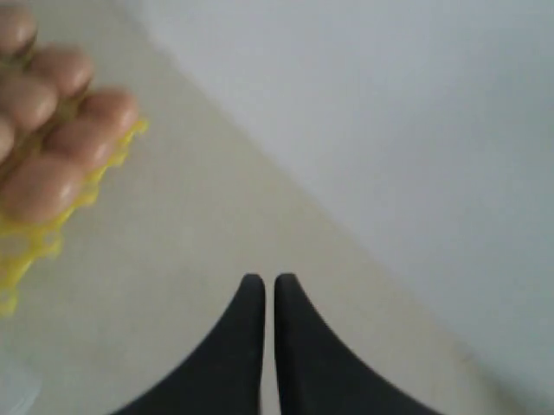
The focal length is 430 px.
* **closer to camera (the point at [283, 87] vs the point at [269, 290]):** point at [269, 290]
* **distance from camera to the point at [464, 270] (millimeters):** 601
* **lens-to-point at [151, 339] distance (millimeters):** 356
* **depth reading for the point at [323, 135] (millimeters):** 516
